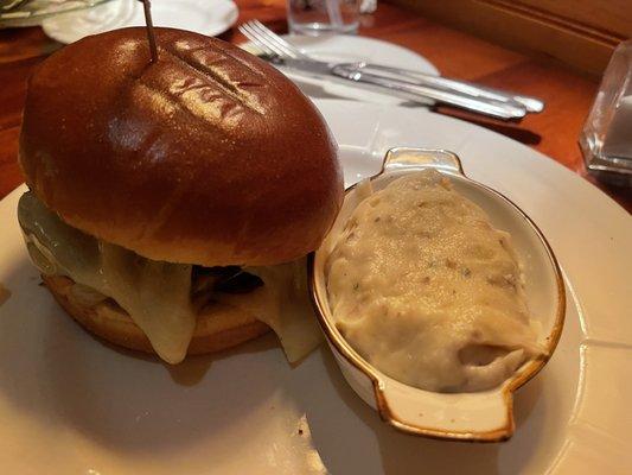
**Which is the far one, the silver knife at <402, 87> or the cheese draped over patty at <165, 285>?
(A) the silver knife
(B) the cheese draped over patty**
(A)

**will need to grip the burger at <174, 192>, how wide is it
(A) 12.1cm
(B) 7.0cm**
(A)

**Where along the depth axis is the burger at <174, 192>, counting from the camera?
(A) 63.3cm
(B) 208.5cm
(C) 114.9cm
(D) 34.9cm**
(D)

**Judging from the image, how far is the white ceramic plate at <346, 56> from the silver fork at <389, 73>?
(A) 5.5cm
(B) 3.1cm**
(A)

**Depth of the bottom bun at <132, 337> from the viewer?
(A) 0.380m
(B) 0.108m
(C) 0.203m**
(A)

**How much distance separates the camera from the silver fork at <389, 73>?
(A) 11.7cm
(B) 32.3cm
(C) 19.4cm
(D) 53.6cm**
(D)

